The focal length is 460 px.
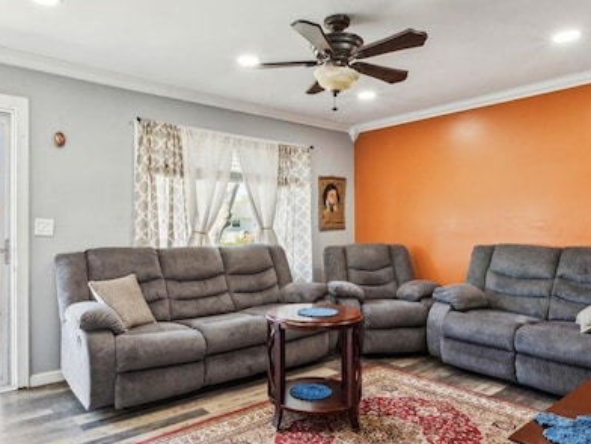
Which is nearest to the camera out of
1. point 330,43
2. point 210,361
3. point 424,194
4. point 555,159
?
point 330,43

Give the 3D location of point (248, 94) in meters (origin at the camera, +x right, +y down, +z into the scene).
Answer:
(-0.46, -1.22, 4.39)

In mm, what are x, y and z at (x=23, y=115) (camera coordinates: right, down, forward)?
(-2040, -797, 3354)

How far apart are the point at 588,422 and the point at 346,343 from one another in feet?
4.86

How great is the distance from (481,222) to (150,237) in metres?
3.21

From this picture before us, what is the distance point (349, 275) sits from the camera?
495 centimetres

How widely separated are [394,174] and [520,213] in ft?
4.89

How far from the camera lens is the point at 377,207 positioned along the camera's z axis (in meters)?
5.62

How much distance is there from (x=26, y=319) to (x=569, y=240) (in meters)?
4.50

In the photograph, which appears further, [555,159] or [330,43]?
[555,159]

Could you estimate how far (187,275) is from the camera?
3.94m

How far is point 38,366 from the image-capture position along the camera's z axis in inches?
135

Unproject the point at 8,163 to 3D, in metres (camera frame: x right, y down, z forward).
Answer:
(-2.18, -0.44, 3.39)

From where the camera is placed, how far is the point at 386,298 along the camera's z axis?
4.85 meters

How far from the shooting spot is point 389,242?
216 inches

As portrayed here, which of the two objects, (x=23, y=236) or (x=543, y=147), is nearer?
(x=23, y=236)

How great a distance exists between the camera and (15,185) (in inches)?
131

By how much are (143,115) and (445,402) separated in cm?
335

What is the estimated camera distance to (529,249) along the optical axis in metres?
4.16

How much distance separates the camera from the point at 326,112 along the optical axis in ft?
16.9

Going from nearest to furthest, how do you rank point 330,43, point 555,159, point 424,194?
point 330,43 → point 555,159 → point 424,194

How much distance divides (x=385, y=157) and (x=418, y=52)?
2224 millimetres
